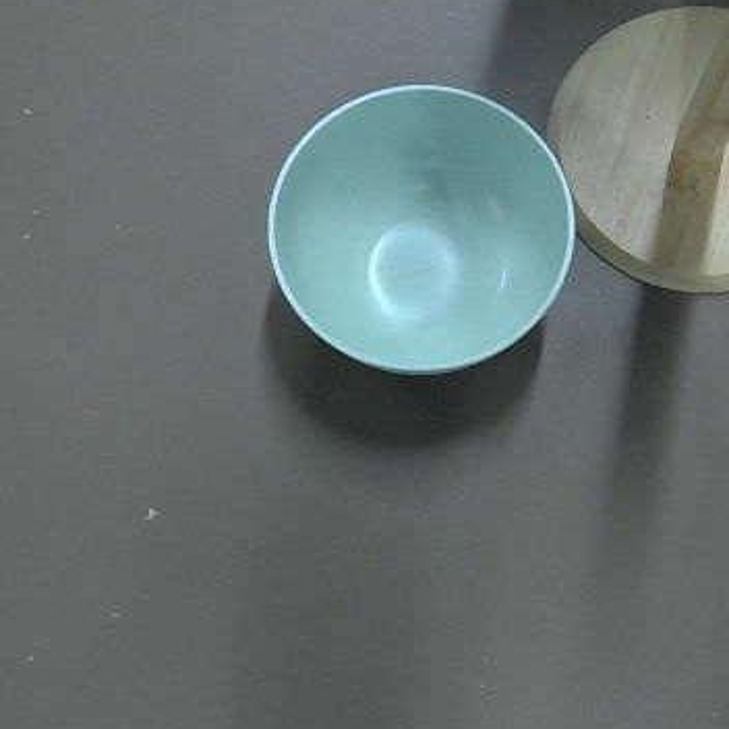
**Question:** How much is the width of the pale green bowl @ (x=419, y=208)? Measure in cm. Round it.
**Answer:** 13 cm, roughly.

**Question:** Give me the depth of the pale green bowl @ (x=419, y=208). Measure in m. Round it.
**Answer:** I'd say 0.47 m.

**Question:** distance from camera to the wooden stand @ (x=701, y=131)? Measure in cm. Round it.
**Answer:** About 44 cm.

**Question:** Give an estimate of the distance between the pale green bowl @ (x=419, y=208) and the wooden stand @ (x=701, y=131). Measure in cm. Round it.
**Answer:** About 14 cm apart.

